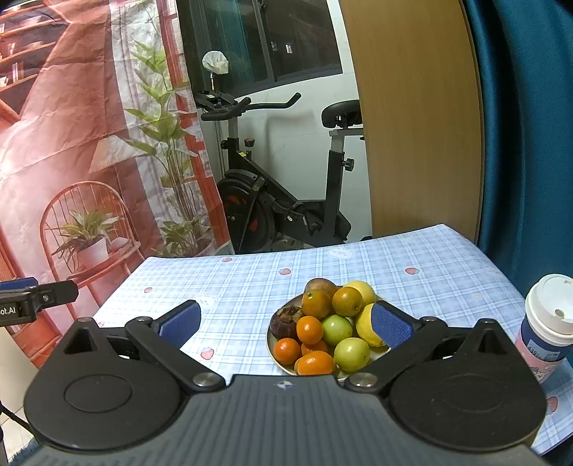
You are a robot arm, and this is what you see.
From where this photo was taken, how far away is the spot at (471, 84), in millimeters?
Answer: 416 mm.
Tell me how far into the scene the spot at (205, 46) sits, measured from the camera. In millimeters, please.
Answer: 1489 mm.
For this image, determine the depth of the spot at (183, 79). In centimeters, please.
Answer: 106.3 cm.
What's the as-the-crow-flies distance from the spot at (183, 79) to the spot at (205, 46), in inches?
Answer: 29.0 in.
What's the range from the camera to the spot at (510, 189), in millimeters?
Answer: 448 mm.
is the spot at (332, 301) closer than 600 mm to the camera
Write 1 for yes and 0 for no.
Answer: 1
